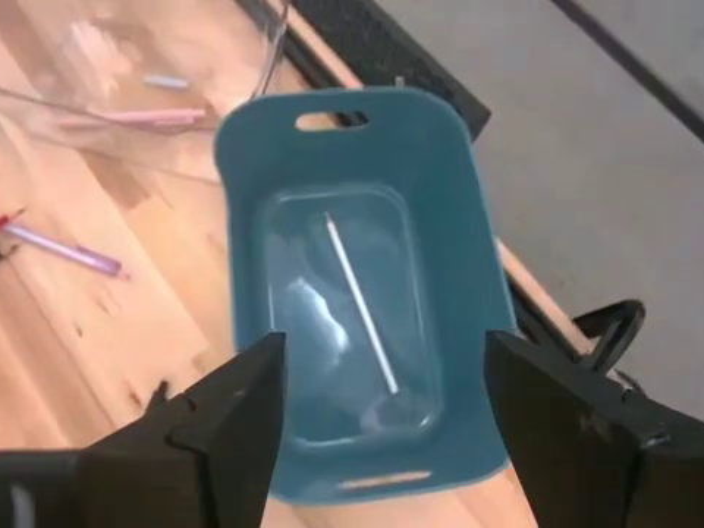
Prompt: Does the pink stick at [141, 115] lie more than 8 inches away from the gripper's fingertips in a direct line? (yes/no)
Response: yes

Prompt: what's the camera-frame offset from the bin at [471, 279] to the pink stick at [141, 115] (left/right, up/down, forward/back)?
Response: left: 11.5 inches, up: 6.2 inches, forward: 4.1 inches

